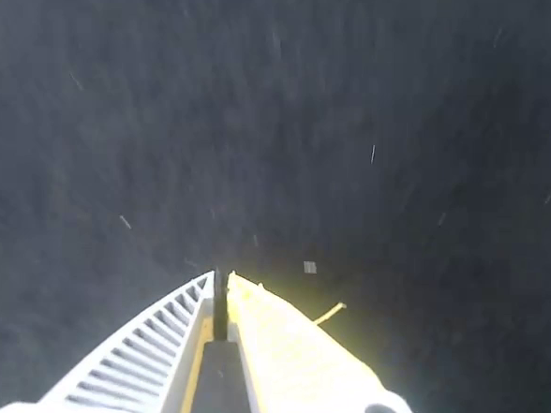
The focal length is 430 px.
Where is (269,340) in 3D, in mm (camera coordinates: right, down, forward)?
(-1, 29, 94)

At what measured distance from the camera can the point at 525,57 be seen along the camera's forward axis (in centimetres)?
14.4

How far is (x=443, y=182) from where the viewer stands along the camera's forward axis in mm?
140

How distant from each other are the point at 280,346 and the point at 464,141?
0.306 ft

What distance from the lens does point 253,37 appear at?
0.148 m

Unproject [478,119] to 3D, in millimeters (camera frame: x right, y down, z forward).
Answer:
(66, -28, 142)

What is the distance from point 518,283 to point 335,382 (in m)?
0.086

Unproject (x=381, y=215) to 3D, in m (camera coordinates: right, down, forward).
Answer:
(0.035, 0.003, 0.140)

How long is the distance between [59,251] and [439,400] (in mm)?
133

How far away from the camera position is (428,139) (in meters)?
0.142

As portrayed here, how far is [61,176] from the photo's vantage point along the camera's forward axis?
5.80 inches

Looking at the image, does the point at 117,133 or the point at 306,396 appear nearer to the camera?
the point at 306,396

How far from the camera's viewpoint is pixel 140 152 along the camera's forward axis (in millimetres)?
147

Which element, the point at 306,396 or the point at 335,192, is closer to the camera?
the point at 306,396

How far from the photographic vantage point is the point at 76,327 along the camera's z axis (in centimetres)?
14.2

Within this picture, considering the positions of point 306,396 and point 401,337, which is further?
point 401,337

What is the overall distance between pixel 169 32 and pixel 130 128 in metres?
0.037

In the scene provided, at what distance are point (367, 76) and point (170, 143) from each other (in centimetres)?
7.1

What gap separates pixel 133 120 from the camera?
0.148 metres

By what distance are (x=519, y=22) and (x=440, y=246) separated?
8.0cm

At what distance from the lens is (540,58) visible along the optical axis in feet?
0.471
